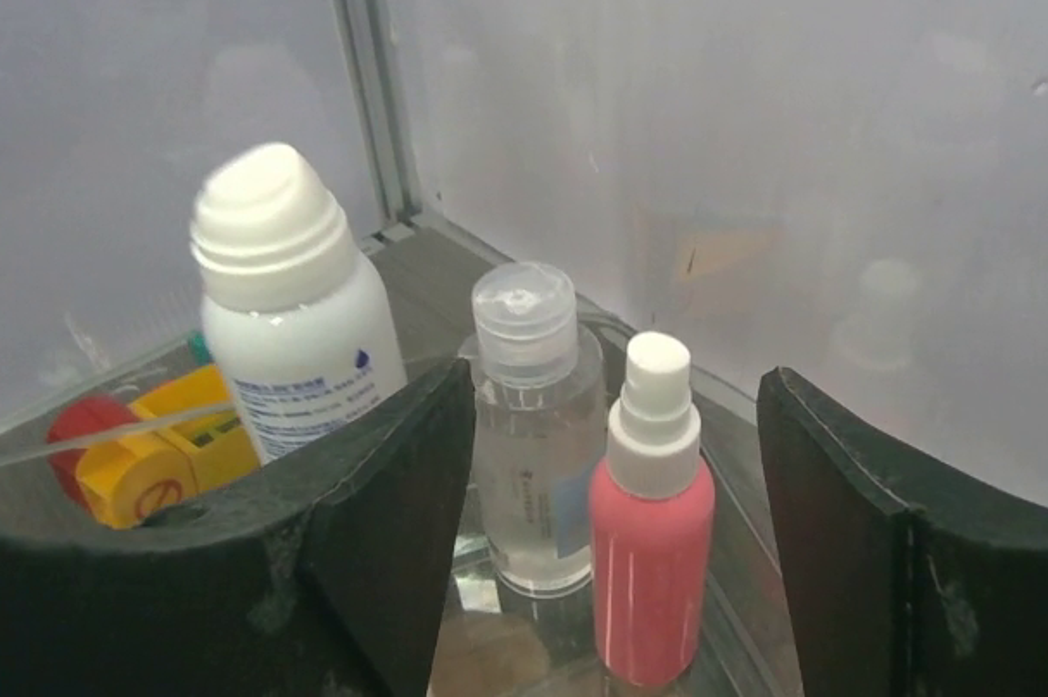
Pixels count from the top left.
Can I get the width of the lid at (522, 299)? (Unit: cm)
About 2.5 centimeters
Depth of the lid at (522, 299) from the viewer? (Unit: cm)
About 19.2 centimeters
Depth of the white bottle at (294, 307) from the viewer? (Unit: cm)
About 16.9 centimeters
